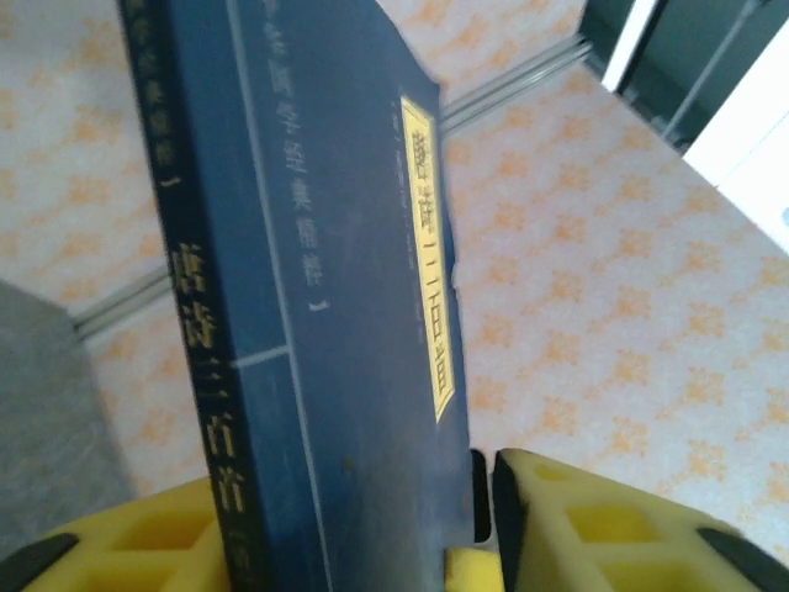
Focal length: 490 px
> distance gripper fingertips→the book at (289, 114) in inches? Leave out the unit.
2.7
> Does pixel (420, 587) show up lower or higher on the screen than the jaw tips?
lower
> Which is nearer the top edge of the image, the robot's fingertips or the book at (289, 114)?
the book at (289, 114)
